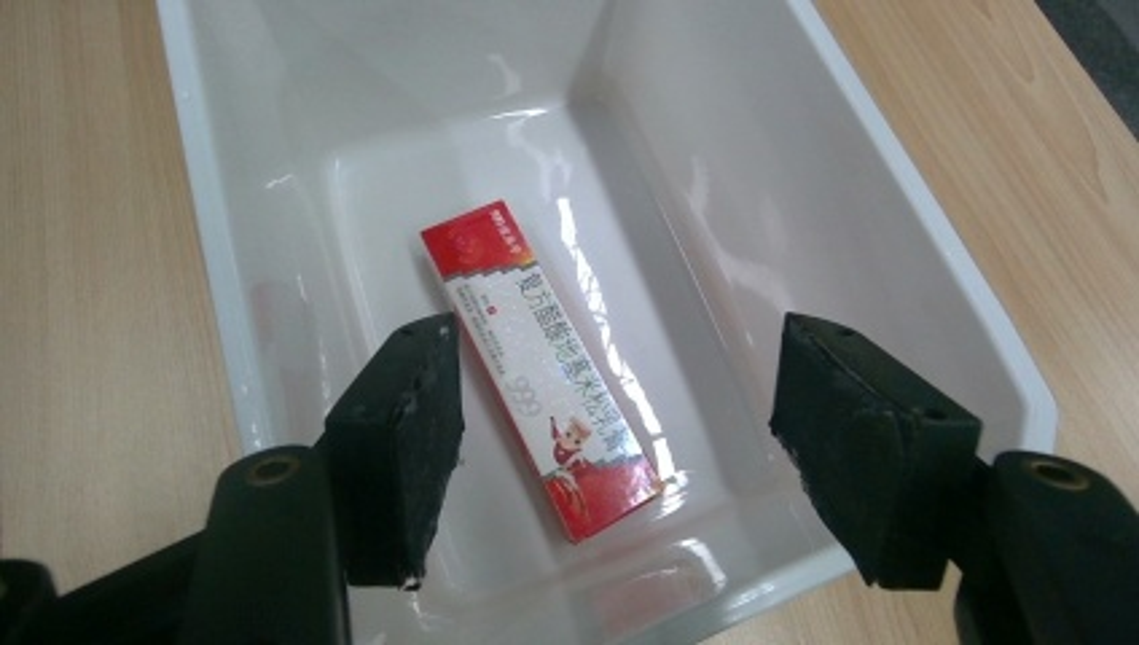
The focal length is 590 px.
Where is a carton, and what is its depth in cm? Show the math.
Location: (546, 366)
Opposite edges: (465, 212), (619, 520)
Size in pixels = √((619 − 465)² + (520 − 212)²) = 344 px
Physical size ≈ 14.2 cm
Depth = focal length × physical size ÷ size in pixels = 590 × 14.2 ÷ 344 = 24.4 cm
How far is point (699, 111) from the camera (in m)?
0.25
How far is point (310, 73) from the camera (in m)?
0.24
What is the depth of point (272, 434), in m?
0.12
